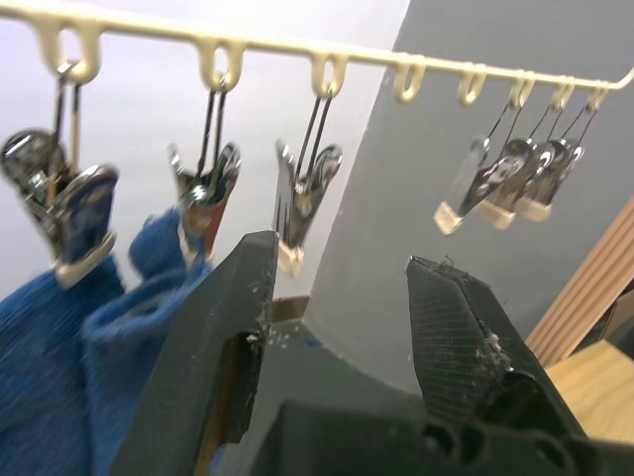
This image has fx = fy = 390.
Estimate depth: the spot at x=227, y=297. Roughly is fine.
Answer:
approx. 7 centimeters
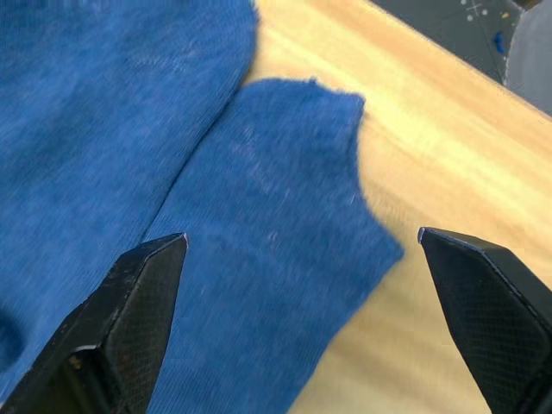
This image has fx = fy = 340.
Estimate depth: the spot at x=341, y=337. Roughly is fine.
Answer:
approx. 16 centimeters
